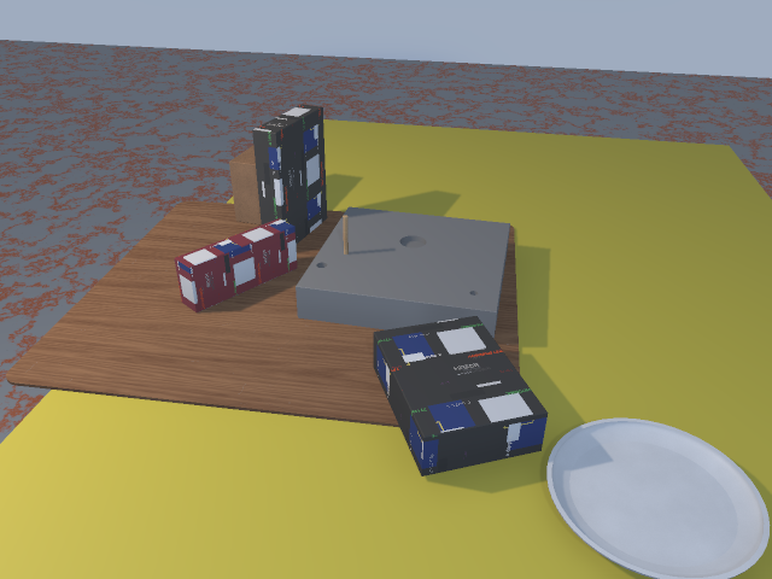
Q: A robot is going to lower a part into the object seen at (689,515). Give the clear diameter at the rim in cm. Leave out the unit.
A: 13.7
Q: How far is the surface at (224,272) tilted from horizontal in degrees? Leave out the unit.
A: 90
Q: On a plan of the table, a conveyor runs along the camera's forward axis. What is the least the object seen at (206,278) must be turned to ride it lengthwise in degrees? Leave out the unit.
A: 44
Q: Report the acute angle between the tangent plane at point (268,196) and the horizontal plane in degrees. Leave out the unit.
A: 90
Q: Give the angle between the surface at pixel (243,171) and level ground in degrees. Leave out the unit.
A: 90
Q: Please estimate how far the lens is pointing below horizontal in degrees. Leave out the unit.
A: 31
